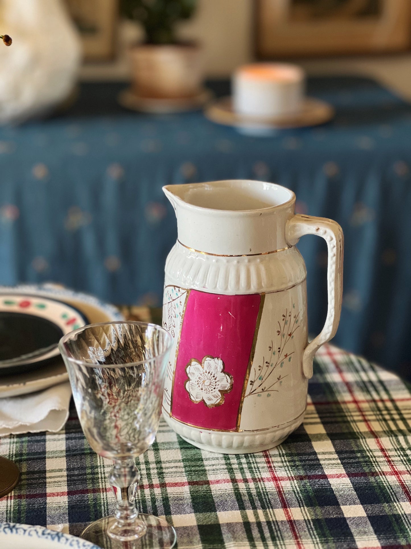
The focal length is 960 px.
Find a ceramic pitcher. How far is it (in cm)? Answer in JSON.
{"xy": [241, 314], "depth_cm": 82.6}
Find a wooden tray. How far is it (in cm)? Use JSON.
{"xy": [259, 124], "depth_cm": 159.2}
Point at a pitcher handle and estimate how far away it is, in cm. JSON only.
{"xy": [333, 275], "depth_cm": 83.5}
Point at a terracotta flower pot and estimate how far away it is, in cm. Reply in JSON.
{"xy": [166, 70], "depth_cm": 172.3}
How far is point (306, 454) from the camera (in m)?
0.87
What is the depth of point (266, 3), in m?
1.96
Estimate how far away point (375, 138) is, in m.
1.57
